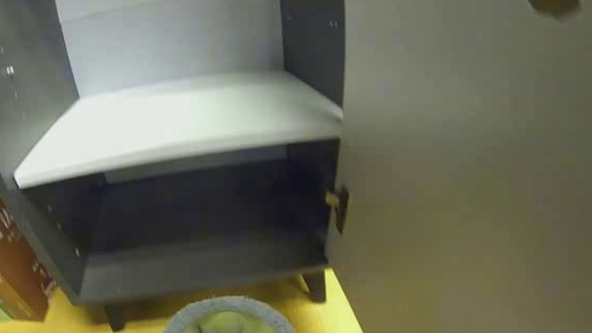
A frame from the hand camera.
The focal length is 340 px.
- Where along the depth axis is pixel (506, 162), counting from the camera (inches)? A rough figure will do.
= 7
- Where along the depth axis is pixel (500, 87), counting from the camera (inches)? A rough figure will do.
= 6
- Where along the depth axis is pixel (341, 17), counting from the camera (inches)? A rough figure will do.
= 13
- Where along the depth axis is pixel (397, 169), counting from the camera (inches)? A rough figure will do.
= 11
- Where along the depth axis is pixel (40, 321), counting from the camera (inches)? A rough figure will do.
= 16
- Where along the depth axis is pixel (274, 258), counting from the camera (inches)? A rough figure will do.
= 17
